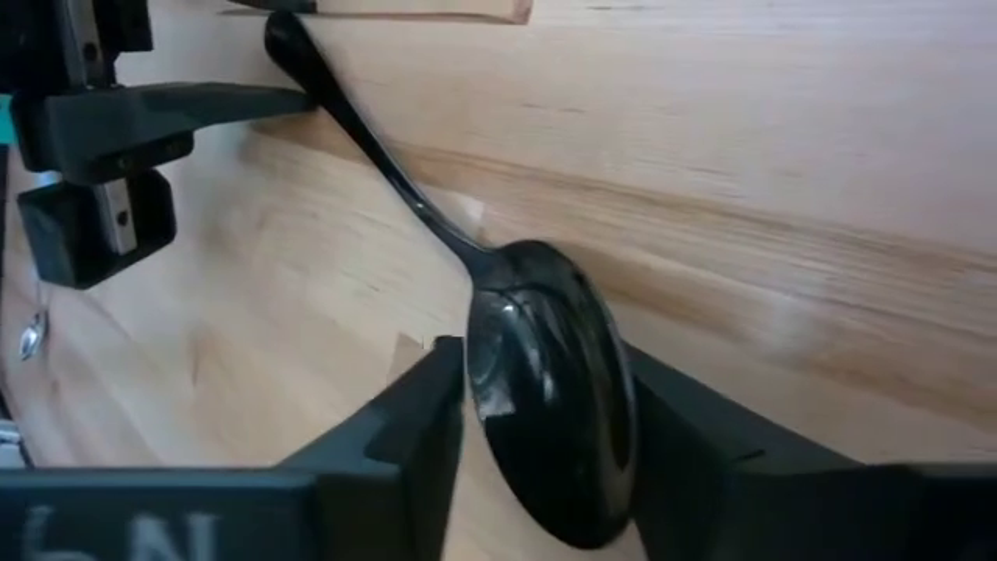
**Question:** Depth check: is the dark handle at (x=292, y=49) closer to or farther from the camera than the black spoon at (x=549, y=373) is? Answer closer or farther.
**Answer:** Farther

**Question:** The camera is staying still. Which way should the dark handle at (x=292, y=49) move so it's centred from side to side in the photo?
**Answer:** Right

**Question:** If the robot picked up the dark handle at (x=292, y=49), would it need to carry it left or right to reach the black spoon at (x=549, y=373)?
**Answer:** Right

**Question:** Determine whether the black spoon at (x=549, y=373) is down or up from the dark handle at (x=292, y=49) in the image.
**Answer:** Down

